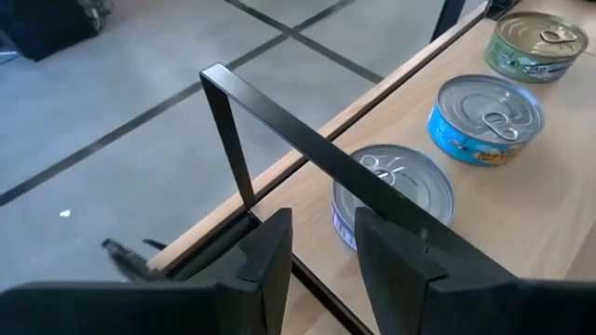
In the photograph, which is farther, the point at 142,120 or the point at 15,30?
the point at 15,30

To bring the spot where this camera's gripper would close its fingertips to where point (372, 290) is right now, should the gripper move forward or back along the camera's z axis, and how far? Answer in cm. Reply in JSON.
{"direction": "back", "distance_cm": 2.0}

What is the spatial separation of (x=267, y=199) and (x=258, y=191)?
0.01 metres

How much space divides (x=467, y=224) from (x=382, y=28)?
6.815 feet

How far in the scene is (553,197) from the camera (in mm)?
241

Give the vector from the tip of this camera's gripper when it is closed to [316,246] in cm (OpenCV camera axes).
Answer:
(0.4, 4.4, 14.3)

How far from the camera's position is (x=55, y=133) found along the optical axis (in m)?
1.59

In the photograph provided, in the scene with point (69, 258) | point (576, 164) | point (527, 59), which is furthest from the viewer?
point (69, 258)

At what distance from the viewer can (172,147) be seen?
4.892ft

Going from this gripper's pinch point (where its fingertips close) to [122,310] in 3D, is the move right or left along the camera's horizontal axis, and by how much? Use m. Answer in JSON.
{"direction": "left", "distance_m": 0.031}

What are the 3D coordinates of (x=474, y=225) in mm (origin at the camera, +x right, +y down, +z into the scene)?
(134, 42, 230)

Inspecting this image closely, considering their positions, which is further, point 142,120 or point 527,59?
point 142,120

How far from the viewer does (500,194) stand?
0.24 m

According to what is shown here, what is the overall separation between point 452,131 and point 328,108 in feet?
4.51

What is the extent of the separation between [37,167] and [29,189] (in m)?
0.13

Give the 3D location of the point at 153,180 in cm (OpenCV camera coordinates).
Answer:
(-67.4, 4.5, 138.1)

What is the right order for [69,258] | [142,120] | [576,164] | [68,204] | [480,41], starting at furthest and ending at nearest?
[142,120] → [68,204] → [69,258] → [480,41] → [576,164]

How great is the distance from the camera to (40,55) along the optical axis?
197.3 cm

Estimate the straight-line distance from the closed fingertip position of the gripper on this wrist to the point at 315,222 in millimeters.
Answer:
155

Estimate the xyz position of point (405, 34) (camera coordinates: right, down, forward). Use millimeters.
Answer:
(687, -881, 1950)

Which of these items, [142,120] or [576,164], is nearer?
[576,164]

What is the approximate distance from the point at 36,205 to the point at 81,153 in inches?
11.98

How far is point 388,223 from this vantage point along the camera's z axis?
0.09 m

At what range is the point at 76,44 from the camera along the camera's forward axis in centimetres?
206.9

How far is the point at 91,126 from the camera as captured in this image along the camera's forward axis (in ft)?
5.27

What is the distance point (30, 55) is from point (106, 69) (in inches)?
21.14

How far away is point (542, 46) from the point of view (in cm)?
30.8
